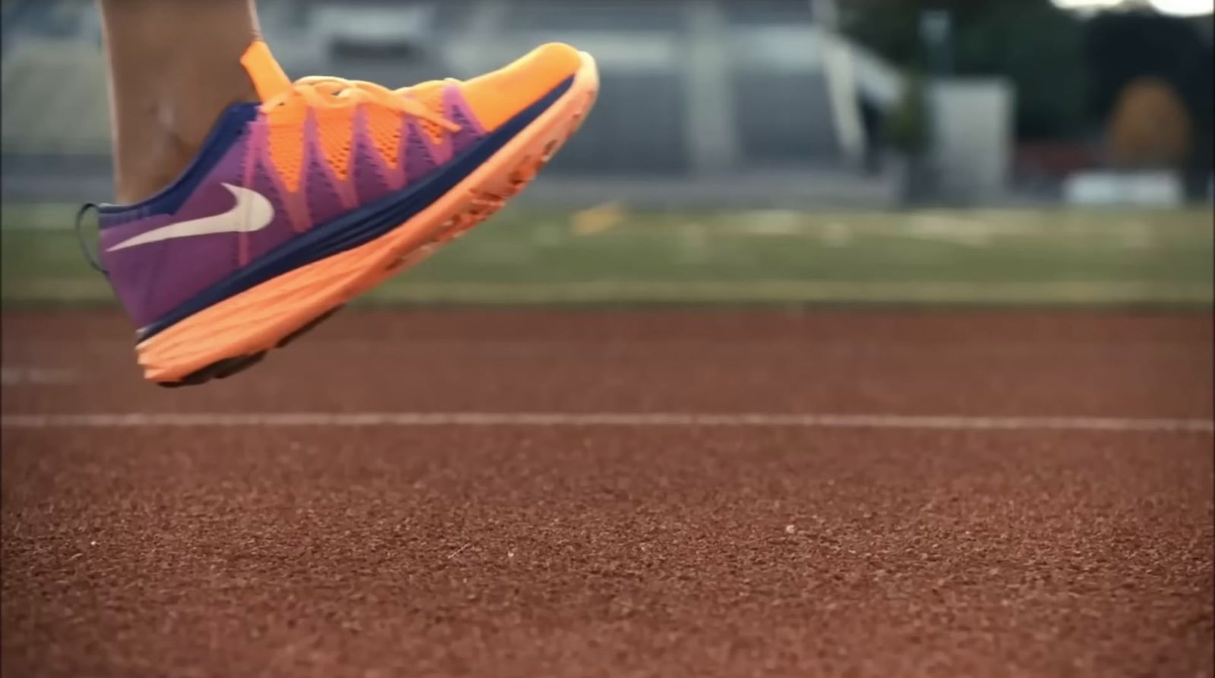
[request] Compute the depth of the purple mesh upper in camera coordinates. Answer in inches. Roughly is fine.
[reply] 41 inches
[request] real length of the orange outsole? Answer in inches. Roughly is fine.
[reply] 11 inches
